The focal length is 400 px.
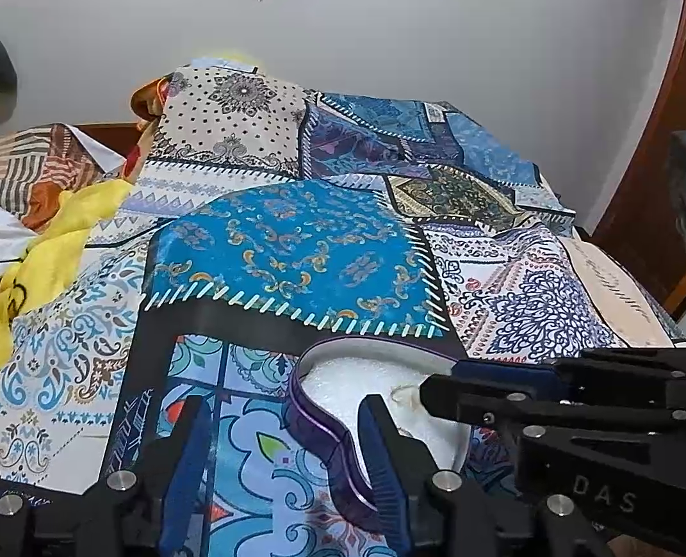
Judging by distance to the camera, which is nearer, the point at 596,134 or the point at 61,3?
the point at 61,3

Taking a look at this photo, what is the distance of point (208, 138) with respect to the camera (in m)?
0.518

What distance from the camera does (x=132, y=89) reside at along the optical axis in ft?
3.923

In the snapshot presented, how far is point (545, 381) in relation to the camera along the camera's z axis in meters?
0.144

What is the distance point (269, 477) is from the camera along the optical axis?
0.551 ft

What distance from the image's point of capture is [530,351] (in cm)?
23.9

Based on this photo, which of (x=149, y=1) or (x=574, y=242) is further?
(x=149, y=1)

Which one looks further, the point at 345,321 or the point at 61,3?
the point at 61,3

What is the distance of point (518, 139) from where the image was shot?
5.480 feet

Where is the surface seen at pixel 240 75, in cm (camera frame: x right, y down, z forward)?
(-15.5, -33.4, 56.6)

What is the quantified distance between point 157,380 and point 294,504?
9.7cm

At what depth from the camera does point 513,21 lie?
4.180 ft

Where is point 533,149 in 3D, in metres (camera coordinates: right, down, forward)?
(0.955, -0.641, 1.718)

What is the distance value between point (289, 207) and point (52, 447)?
26.7 cm

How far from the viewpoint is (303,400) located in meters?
0.176

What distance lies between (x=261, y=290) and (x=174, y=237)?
7.7 centimetres

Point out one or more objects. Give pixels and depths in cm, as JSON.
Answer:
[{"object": "box", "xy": [328, 439], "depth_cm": 16.9}]

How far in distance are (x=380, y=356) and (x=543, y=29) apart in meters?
1.800
